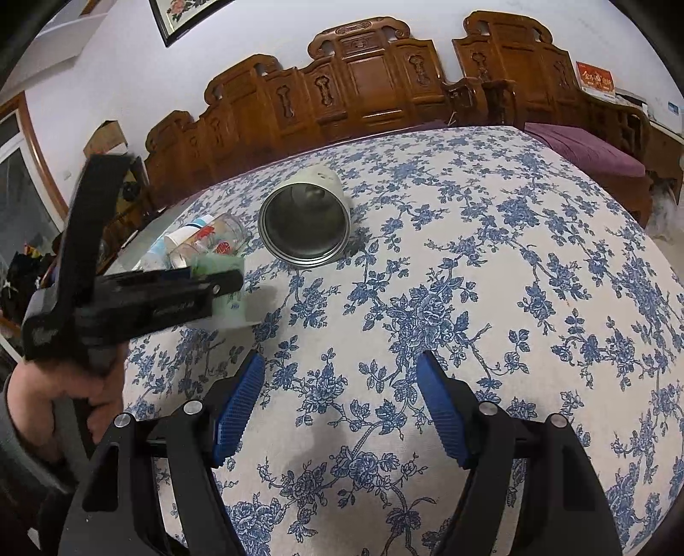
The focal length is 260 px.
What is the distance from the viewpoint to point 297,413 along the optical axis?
0.163m

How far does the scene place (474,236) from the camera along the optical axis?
9.23 inches

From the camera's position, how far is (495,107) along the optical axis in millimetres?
614

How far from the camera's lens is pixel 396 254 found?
0.248 m

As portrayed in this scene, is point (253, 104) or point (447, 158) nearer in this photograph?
point (447, 158)

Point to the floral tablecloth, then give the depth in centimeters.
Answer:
(513,278), 18.5 centimeters

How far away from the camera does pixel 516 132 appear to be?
17.63 inches

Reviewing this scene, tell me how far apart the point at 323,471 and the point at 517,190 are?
0.366m

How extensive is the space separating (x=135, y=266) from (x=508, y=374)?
0.759 m

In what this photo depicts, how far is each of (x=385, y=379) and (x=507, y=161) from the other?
0.410 metres

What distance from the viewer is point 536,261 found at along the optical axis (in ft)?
0.614

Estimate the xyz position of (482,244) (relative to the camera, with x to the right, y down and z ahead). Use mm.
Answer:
(136, -42, 223)

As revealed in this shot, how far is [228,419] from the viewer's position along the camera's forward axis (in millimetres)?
76

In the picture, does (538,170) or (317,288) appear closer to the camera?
(317,288)

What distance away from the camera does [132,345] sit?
0.280m

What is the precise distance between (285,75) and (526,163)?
1310 mm

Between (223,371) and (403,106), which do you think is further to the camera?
(403,106)

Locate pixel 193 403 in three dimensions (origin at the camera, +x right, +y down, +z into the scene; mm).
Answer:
(-51, 40, 75)
